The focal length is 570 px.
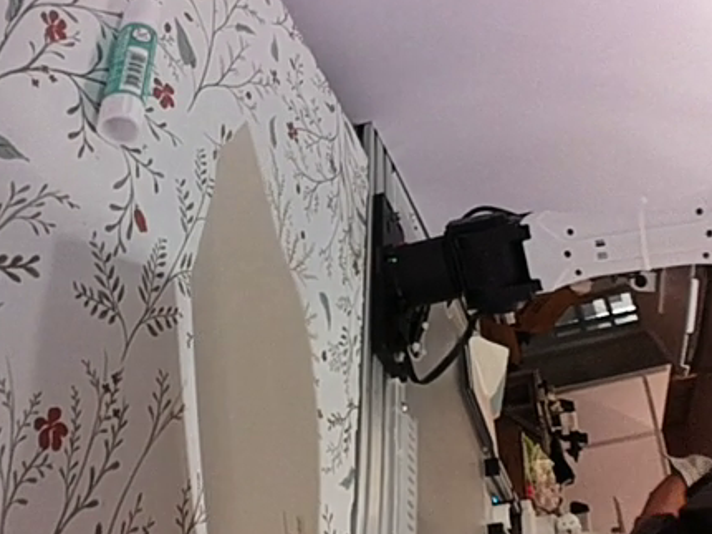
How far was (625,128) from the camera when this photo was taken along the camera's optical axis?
2.174 feet

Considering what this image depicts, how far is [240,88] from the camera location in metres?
0.36

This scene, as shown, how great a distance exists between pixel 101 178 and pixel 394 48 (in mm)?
457

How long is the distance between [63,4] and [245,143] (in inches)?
6.03

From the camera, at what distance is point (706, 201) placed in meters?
0.37

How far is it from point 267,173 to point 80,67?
0.16 metres

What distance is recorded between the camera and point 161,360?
221mm

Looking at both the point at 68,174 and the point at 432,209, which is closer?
the point at 68,174

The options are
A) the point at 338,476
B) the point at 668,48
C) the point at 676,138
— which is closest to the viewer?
the point at 338,476

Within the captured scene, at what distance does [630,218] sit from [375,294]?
229 millimetres

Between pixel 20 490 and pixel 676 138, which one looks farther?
pixel 676 138

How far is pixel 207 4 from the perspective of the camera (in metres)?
0.34

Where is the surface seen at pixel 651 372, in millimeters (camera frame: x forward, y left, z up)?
(3575, -2094, -701)

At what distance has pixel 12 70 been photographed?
0.17m

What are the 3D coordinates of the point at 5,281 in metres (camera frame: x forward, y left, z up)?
(0.156, 0.111, -0.003)

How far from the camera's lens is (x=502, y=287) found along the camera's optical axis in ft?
1.55

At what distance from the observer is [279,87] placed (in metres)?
0.42

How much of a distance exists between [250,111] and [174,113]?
0.307ft

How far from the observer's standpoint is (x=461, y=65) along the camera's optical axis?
0.61 metres

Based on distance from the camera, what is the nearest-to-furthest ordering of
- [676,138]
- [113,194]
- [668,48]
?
[113,194]
[668,48]
[676,138]

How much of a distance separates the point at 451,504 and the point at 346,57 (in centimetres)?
51.7

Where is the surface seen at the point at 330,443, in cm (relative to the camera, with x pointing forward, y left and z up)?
(35.1, 1.6, -11.3)

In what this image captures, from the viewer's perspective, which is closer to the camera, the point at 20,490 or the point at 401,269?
the point at 20,490
